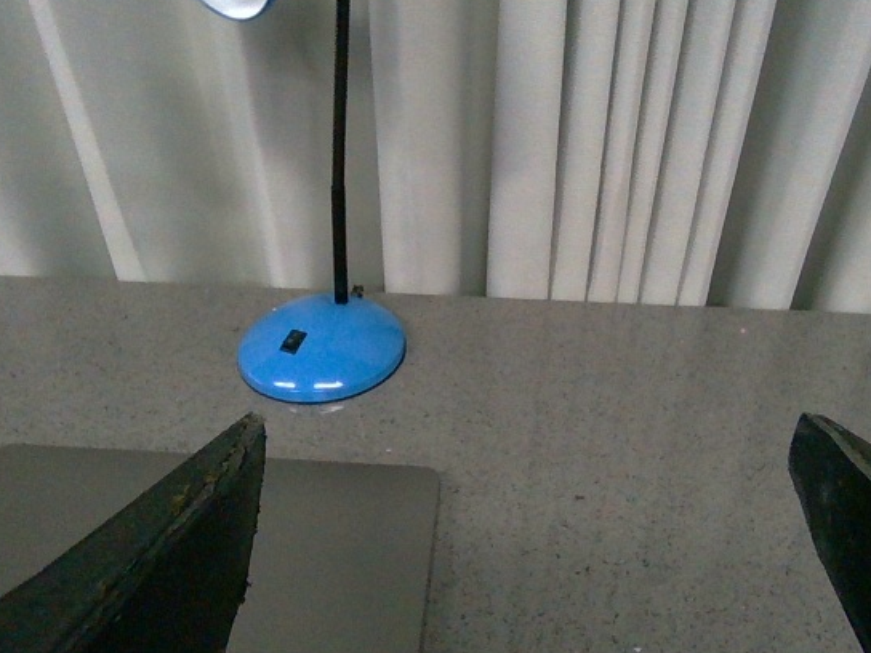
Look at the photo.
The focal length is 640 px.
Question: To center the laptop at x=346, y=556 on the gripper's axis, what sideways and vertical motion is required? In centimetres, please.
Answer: 7.8 centimeters to the left and 24.8 centimeters down should do it.

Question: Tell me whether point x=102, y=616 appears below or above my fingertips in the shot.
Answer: Point x=102, y=616 appears below the fingertips in the shot.

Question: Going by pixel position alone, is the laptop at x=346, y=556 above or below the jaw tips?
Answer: In the picture, the laptop at x=346, y=556 is below the jaw tips.

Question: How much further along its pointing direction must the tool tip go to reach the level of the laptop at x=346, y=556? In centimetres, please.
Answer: I'd say 16.5 centimeters.

